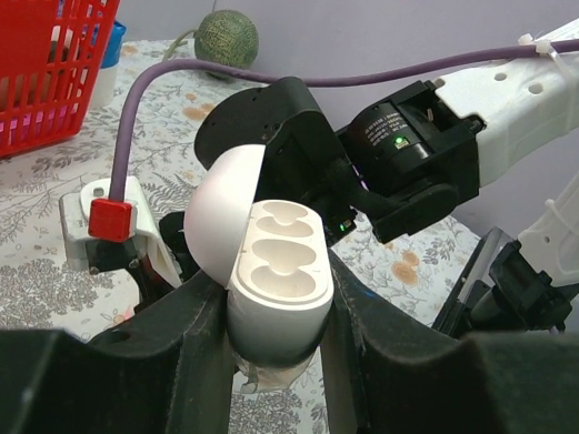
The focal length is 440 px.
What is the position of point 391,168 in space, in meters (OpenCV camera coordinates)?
(0.061, -0.029, 0.259)

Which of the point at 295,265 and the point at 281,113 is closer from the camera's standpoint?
the point at 295,265

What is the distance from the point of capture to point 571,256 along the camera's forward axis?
1.415ft

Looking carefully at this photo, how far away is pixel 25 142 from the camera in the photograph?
47.2 centimetres

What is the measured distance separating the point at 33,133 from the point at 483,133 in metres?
0.457

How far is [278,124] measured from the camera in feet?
0.714

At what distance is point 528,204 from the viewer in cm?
75.5

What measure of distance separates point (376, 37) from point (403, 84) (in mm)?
101

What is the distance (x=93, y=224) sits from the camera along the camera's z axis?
0.203 m

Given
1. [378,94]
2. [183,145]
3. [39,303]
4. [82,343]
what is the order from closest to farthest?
[82,343]
[39,303]
[183,145]
[378,94]

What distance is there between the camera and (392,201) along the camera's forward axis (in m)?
0.258

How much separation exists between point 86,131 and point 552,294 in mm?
585

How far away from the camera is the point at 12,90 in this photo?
0.409m

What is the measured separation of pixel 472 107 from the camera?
26.0 cm

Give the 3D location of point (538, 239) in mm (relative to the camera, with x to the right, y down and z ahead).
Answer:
(260, 23, 457)

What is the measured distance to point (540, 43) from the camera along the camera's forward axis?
0.264 meters

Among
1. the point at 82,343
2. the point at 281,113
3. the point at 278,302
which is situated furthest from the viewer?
the point at 281,113

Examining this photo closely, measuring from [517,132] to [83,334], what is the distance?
36.1 centimetres

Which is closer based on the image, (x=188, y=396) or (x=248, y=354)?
(x=188, y=396)

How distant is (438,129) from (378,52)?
585 millimetres

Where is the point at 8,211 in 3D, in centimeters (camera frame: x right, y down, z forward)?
(-27.9, -0.5, 42.5)

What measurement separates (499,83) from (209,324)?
0.826ft

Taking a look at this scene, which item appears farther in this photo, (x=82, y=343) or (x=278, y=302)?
(x=278, y=302)
